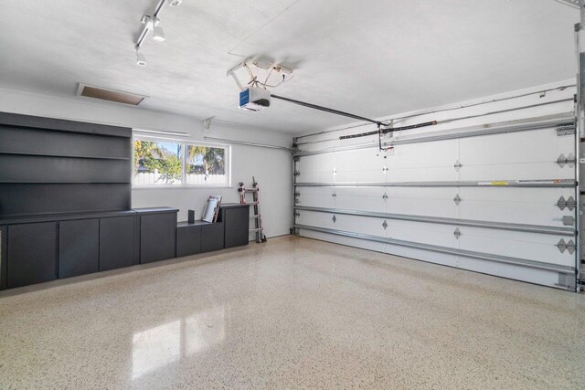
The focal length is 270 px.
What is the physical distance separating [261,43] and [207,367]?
2.86 m

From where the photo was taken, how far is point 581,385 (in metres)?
1.81

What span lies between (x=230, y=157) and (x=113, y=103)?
7.90 feet

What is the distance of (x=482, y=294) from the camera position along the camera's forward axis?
132 inches

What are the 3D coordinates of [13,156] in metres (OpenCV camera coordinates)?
(-4.00, -0.55, 3.83)

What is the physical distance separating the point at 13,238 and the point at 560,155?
709cm

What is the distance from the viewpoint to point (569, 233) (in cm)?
346

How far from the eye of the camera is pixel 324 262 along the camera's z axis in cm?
477

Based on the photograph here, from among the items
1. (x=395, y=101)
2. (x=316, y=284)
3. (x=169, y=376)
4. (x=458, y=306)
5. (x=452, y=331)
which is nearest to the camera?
(x=169, y=376)

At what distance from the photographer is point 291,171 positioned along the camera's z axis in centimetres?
746

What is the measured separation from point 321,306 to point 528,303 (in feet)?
7.91

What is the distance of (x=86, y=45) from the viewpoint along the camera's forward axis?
265 centimetres

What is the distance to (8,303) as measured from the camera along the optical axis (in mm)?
3027

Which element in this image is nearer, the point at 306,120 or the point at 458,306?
the point at 458,306

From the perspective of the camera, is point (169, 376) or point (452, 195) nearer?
point (169, 376)

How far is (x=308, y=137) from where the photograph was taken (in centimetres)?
703

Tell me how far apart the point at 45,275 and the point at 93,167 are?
1760 millimetres

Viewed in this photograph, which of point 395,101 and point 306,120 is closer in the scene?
point 395,101

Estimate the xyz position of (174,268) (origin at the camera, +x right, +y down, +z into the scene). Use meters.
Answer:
(-1.95, 1.20, 4.41)

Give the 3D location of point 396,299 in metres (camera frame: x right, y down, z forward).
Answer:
(1.24, 1.25, 3.21)

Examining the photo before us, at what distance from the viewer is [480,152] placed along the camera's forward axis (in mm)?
4172

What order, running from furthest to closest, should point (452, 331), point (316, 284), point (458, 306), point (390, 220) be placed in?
point (390, 220), point (316, 284), point (458, 306), point (452, 331)

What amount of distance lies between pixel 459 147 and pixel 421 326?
312 centimetres
